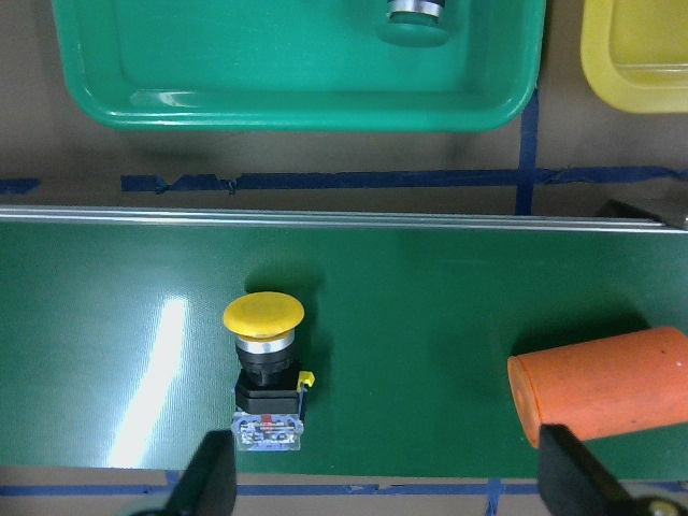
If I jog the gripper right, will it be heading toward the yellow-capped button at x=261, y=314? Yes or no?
no

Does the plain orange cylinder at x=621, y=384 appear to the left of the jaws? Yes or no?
no

